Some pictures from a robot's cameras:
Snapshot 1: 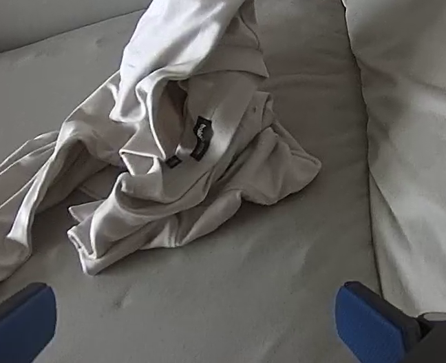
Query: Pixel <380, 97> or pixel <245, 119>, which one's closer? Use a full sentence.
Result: In the depth comparison of pixel <245, 119> and pixel <380, 97>, the closer one is pixel <245, 119>.
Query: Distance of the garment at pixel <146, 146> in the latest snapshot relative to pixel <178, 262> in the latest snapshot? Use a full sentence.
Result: From pixel <178, 262> in the latest snapshot to the garment at pixel <146, 146> in the latest snapshot it is 3 in.
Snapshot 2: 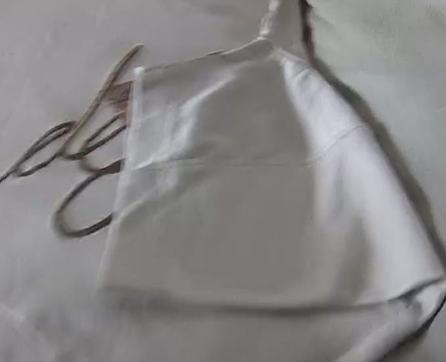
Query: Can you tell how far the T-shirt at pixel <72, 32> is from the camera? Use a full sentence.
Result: From the viewpoint of this photo, the T-shirt at pixel <72, 32> is 15 in away.
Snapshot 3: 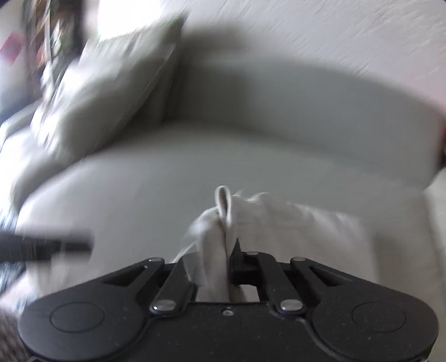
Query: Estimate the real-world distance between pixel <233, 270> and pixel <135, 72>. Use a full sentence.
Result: The segment joining pixel <233, 270> and pixel <135, 72> has a length of 27 in.
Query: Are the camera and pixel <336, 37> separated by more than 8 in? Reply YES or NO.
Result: YES.
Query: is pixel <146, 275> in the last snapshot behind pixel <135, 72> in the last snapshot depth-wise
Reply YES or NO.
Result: NO.
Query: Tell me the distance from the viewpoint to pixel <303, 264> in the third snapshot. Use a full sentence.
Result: Pixel <303, 264> in the third snapshot appears at a camera distance of 3 in.
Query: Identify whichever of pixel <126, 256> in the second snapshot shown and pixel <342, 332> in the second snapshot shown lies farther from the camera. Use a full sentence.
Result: Depth comparison of pixel <126, 256> in the second snapshot shown and pixel <342, 332> in the second snapshot shown: the farther is pixel <126, 256> in the second snapshot shown.
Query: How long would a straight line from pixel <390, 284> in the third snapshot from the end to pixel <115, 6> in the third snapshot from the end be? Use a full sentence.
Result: Going straight from pixel <390, 284> in the third snapshot from the end to pixel <115, 6> in the third snapshot from the end covers 19 in.
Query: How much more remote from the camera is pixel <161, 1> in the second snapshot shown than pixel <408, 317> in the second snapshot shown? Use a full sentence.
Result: The difference in camera distance, pixel <161, 1> in the second snapshot shown minus pixel <408, 317> in the second snapshot shown, is 8 in.
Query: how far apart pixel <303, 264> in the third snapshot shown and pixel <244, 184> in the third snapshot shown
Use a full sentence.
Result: Measured point to point, pixel <303, 264> in the third snapshot shown and pixel <244, 184> in the third snapshot shown are 12 in apart.
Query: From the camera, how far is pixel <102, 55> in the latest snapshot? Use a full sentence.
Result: Relative to the camera, pixel <102, 55> in the latest snapshot sits at a depth of 28 in.
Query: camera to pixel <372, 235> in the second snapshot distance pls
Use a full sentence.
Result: The z-distance from the camera to pixel <372, 235> in the second snapshot is 8 in.
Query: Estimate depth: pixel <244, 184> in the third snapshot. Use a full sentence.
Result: The camera's distance to pixel <244, 184> in the third snapshot comes out to 15 in.
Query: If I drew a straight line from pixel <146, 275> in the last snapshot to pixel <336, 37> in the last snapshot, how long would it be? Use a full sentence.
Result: The straight-line distance between pixel <146, 275> in the last snapshot and pixel <336, 37> in the last snapshot is 30 in.
